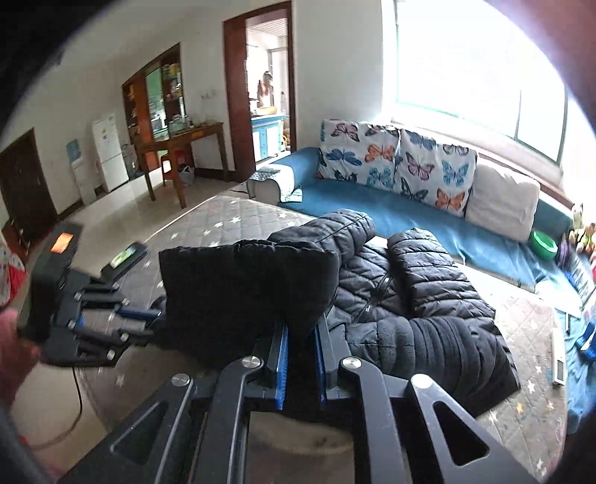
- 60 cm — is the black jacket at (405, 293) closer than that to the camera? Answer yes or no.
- yes
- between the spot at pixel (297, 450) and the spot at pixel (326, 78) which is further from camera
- the spot at pixel (326, 78)
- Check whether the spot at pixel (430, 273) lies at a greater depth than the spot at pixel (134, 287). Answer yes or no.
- no
